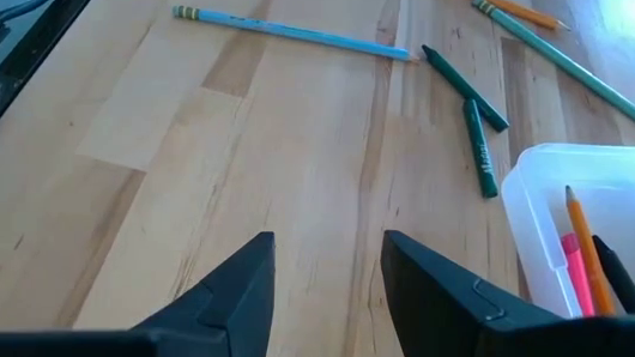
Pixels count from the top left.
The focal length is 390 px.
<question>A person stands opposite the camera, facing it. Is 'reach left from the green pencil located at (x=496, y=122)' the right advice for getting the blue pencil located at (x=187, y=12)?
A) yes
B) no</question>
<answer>B</answer>
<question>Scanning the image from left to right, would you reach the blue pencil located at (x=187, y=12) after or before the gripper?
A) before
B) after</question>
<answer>A</answer>
